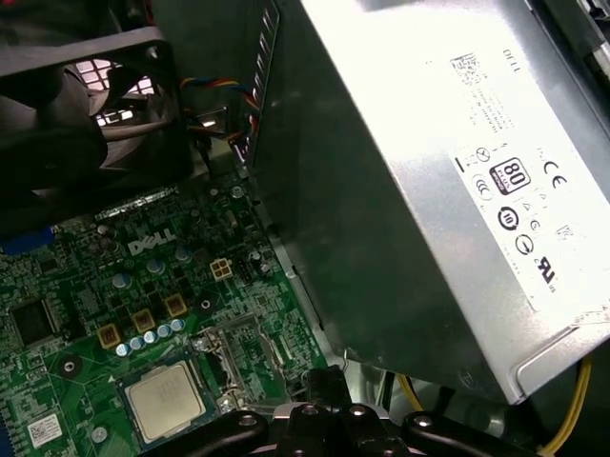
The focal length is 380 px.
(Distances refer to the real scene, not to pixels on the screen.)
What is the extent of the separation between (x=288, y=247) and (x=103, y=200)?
0.106 m

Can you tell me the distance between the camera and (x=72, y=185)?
0.159 metres

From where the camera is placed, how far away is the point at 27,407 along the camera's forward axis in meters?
0.187

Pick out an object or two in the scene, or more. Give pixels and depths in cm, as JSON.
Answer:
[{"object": "silver power supply", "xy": [419, 189], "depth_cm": 10.0}, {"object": "black fan", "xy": [77, 104], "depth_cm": 12.2}]

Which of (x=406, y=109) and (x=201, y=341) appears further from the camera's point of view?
(x=201, y=341)

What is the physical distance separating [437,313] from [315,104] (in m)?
0.076

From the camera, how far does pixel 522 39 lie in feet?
0.395

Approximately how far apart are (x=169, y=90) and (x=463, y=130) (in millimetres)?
93

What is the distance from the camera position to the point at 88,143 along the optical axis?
12.5 centimetres

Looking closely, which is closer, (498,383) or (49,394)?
(498,383)

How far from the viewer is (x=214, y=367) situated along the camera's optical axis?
0.681 ft

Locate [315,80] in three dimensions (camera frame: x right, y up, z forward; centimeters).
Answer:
(0.3, 4.8, 11.8)

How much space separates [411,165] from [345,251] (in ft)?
0.189

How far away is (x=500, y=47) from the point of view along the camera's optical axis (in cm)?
11.8

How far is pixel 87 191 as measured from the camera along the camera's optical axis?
164mm

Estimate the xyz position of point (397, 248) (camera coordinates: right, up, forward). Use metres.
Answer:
(0.027, -0.005, 0.112)

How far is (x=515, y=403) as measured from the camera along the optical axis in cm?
9.0

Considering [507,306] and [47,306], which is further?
[47,306]
